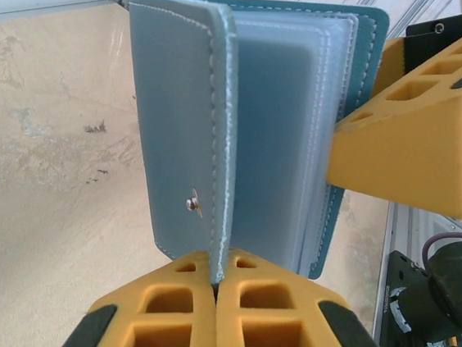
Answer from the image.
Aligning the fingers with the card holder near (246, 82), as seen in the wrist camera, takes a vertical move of 49 mm up.
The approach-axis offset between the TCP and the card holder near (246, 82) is 20 mm.
